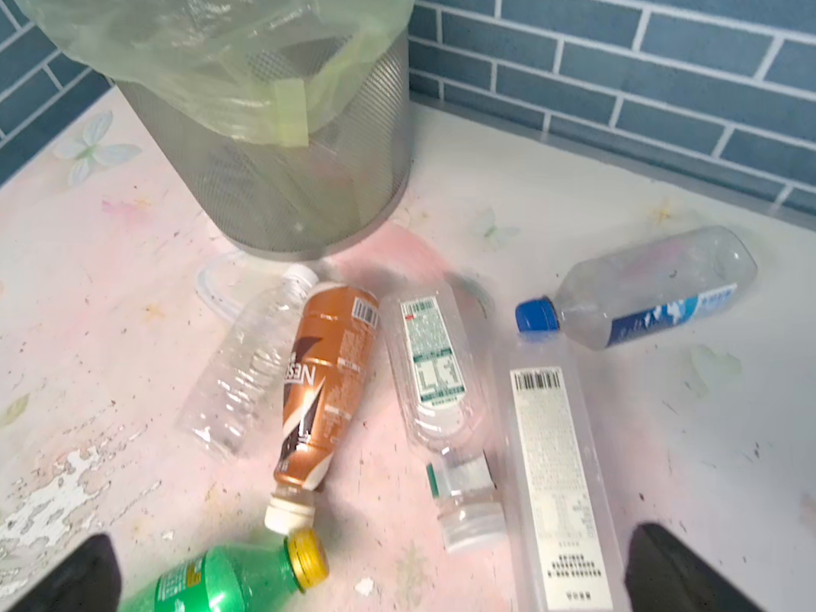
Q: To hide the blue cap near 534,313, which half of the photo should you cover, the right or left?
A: Right
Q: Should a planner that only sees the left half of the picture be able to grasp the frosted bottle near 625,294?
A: No
